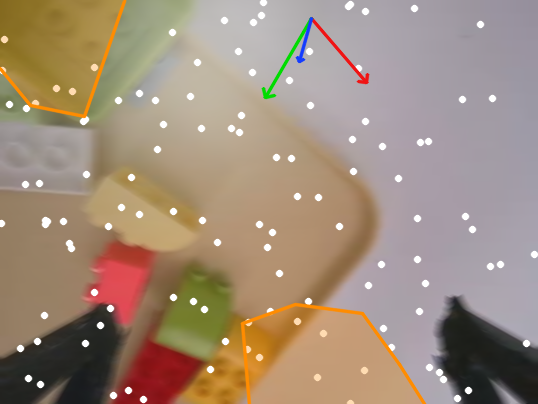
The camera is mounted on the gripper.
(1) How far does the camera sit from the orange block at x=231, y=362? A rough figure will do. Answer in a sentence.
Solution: The z-distance from the camera to the orange block at x=231, y=362 is 19 centimetres.
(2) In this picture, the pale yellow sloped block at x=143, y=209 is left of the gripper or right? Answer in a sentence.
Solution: Measured against the claw, the pale yellow sloped block at x=143, y=209 lies left.
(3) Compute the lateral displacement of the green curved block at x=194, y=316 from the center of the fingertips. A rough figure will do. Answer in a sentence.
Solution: The lateral move that lines the hand up with the green curved block at x=194, y=316 is 4 centimetres to the left.
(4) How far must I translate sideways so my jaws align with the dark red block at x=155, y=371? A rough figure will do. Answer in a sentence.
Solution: Taken left-right from the claw, the dark red block at x=155, y=371 is located 7 centimetres to the left.
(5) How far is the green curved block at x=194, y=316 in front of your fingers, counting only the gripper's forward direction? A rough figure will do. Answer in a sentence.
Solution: Along the gripper's pointing direction, the green curved block at x=194, y=316 lies ahead of the fingertips by 6 centimetres.
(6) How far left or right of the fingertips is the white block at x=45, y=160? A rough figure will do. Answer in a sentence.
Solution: The side offset from the fingertips to the white block at x=45, y=160 works out to 11 centimetres to the left.
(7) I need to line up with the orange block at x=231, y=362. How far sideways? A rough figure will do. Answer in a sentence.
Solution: The left/right gap between the gripper fingers and the orange block at x=231, y=362 measures 3 centimetres to the left.
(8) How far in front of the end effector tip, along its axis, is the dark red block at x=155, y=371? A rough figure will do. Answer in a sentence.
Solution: Measured along the approach axis, the fingertips are short of the dark red block at x=155, y=371 by 6 centimetres.
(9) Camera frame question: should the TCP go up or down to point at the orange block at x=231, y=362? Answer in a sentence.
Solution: Judging by the wrist camera, the tool tip reaches alignment with the orange block at x=231, y=362 by moving down.
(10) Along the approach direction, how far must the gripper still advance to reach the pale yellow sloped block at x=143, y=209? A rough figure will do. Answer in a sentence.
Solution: Projected onto the approach axis, the distance from the fingertips to the pale yellow sloped block at x=143, y=209 comes to 7 centimetres.
